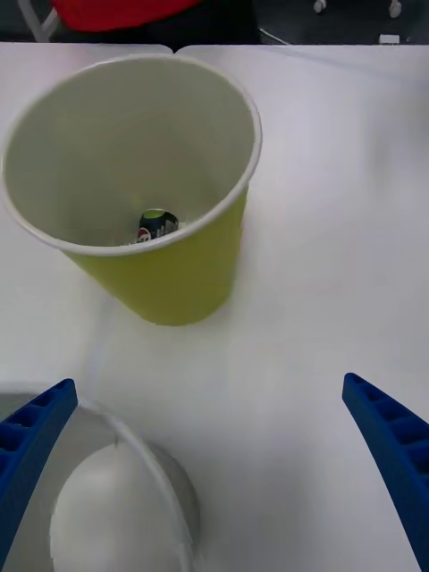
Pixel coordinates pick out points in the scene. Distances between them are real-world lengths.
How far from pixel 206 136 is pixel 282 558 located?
42.6 cm

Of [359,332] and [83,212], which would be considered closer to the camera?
[83,212]

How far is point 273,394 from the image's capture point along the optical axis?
405 mm

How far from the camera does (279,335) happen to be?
43.3 centimetres

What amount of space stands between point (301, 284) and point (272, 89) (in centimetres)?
37.2

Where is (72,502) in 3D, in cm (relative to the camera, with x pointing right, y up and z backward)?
(-15.0, -23.0, -37.3)

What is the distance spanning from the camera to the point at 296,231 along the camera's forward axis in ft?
1.607

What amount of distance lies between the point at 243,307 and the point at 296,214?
16.1cm

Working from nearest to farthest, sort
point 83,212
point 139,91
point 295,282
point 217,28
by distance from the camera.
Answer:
point 139,91
point 83,212
point 295,282
point 217,28

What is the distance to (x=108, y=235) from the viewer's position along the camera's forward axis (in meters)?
0.441

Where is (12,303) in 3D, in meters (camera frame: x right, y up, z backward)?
(-0.275, -0.021, -0.480)

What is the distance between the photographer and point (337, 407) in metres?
0.394

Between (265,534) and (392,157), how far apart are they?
0.526 metres

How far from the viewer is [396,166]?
0.519 metres

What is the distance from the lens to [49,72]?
68.5cm

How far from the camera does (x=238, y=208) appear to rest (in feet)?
0.877

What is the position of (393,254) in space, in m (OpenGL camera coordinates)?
(0.240, 0.045, -0.464)

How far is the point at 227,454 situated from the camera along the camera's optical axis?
0.384 m

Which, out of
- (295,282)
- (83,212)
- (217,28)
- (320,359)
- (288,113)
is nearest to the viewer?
(83,212)

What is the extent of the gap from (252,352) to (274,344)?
0.029m

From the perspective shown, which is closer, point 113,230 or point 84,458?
point 84,458

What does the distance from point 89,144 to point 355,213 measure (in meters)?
0.357

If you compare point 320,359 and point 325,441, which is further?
point 320,359
